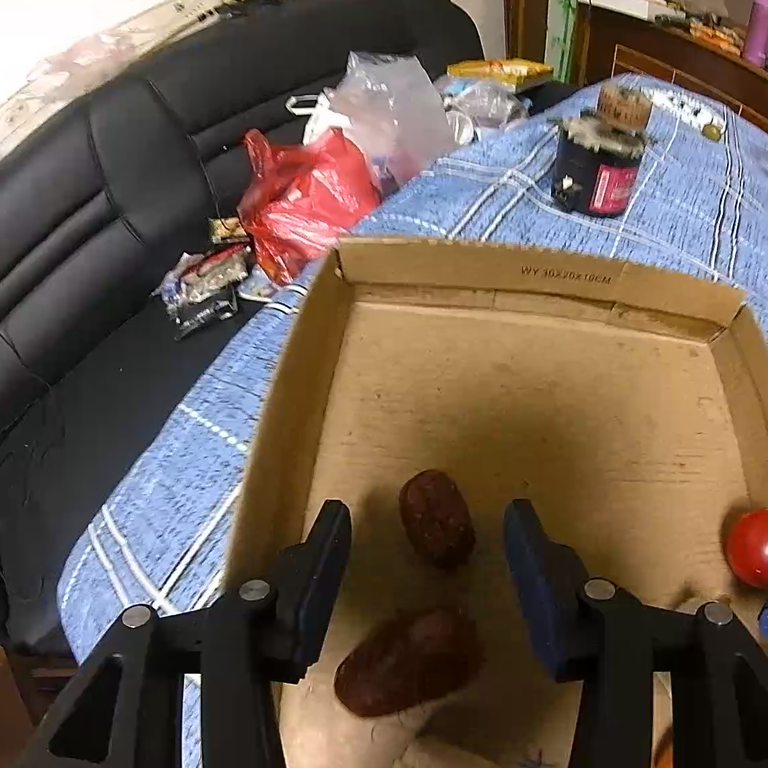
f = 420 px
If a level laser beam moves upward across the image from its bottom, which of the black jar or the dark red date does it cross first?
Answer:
the dark red date
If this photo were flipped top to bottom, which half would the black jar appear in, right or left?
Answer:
right
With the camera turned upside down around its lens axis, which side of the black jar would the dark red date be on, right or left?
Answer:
right
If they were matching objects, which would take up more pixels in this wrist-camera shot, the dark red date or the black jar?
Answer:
the dark red date
